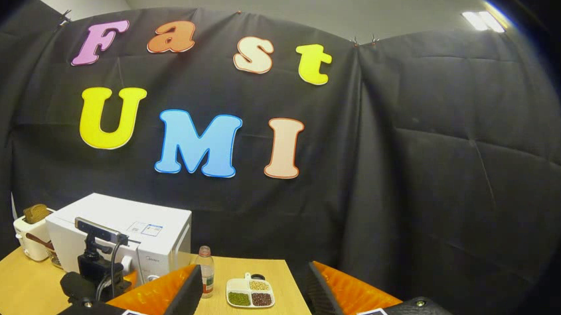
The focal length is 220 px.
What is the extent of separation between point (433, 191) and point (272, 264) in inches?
27.83

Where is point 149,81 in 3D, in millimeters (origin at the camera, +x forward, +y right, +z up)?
(735, -546, 395)

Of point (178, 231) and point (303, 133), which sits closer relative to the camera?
point (178, 231)

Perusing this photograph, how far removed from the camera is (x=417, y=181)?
66.1 centimetres

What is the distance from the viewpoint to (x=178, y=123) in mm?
799

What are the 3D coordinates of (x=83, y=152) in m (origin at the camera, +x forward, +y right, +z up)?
(0.634, -0.856, 0.059)

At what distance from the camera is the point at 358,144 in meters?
0.939

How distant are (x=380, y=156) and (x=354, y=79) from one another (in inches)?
18.92

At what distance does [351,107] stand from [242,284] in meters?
0.991

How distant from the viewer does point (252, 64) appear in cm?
89.4

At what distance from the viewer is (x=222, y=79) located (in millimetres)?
851

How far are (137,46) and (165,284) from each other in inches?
42.55

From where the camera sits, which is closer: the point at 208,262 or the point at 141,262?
the point at 141,262

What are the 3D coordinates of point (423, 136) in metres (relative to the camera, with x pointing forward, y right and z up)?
(0.665, 0.543, 0.106)

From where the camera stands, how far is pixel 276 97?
0.935 m

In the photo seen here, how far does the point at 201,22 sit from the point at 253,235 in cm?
121.6

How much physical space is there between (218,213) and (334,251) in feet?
2.130

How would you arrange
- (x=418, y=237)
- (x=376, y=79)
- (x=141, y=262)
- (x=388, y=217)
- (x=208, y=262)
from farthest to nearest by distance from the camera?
(x=376, y=79)
(x=388, y=217)
(x=418, y=237)
(x=208, y=262)
(x=141, y=262)

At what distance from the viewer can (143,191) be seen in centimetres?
75.9

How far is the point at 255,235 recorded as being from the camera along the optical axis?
921mm

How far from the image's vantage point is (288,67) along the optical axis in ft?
3.110

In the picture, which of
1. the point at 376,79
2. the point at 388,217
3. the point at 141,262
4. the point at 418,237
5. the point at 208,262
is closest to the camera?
the point at 141,262

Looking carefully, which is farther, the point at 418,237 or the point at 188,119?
the point at 188,119
